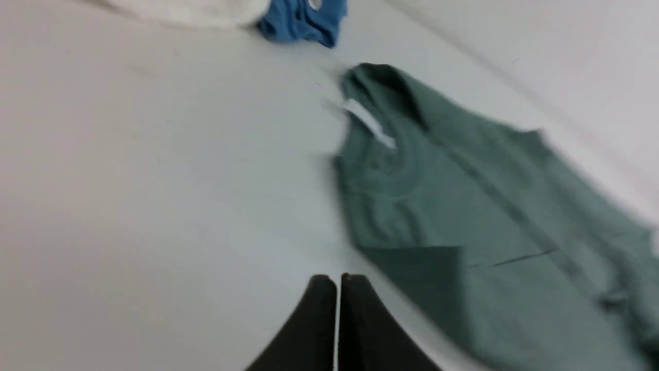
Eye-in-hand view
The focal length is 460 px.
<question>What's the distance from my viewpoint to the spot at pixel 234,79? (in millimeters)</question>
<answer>around 389 millimeters</answer>
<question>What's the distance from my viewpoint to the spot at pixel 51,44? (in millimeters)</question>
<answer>around 296 millimeters</answer>
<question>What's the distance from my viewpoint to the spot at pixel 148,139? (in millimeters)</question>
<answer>around 291 millimeters</answer>
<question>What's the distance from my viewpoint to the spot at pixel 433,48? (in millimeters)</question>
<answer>around 707 millimeters</answer>
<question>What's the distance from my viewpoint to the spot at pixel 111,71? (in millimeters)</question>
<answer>around 311 millimeters</answer>
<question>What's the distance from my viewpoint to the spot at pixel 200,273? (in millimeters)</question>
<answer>around 254 millimeters</answer>
